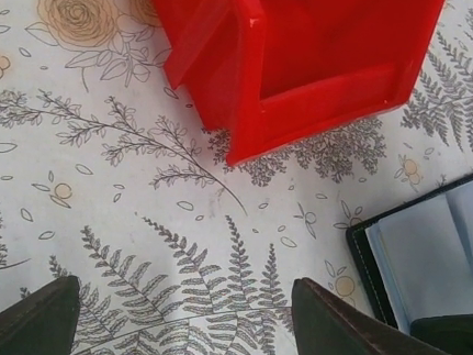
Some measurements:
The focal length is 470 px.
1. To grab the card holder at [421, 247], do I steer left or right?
right
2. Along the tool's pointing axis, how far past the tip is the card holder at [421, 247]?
8.2 centimeters
